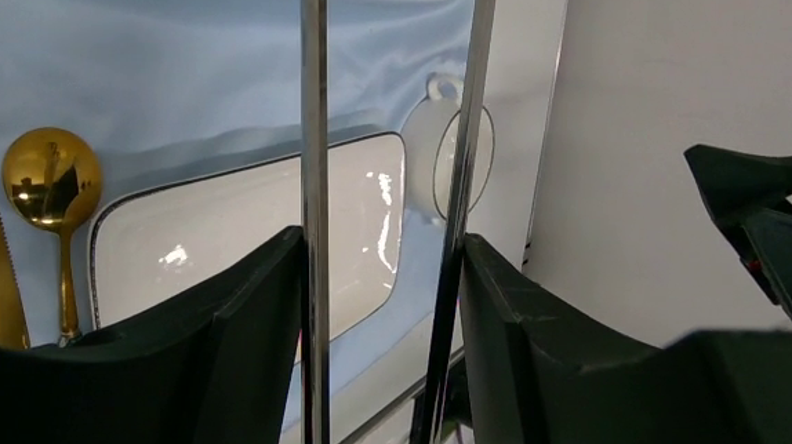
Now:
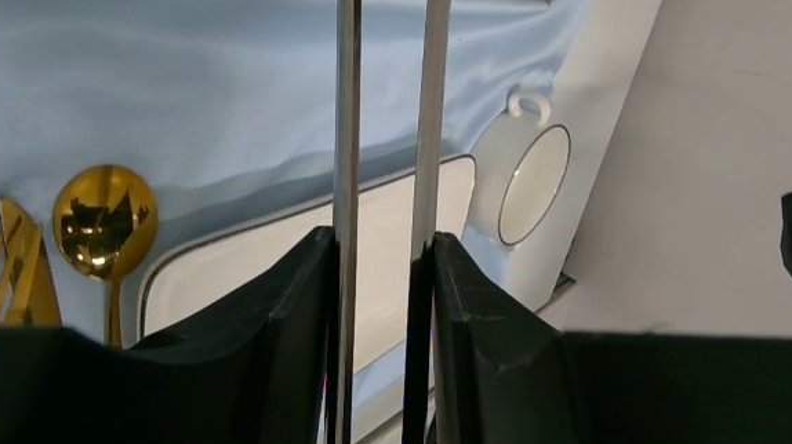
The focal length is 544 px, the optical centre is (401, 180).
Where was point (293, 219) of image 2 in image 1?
[229, 180]
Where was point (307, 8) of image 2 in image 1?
out of view
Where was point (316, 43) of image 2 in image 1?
[236, 23]
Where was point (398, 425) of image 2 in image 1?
[375, 428]
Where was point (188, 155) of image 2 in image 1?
[126, 122]
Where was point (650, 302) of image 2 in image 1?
[611, 291]
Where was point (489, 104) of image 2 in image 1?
[410, 90]
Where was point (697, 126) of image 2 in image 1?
[620, 116]
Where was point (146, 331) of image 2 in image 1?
[98, 278]
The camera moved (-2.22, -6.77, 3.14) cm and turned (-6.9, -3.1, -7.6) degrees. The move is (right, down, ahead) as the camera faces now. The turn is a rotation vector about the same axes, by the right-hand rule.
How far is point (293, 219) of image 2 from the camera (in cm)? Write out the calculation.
In image 1: (229, 180)
Lens distortion: small
Corrected for the turn = (229, 180) rotated by (6.9, 3.1, 7.6) degrees = (265, 94)
Parallax in y = 94 - 219 = -125 px
Pixels from centre = 94 - 180 = -86 px
Depth = (focal length × move down - pixels from centre × move ahead) / parallax = (544 × (-6.77) - (-86) × 3.14) / (-125) = (-3682.88 - (-270.04)) / (-125) = -3412.84 / (-125) = 27.3 cm
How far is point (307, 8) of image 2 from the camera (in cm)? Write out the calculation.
In image 1: out of view, so can't triangulate
Depth ≈ 23.9 cm
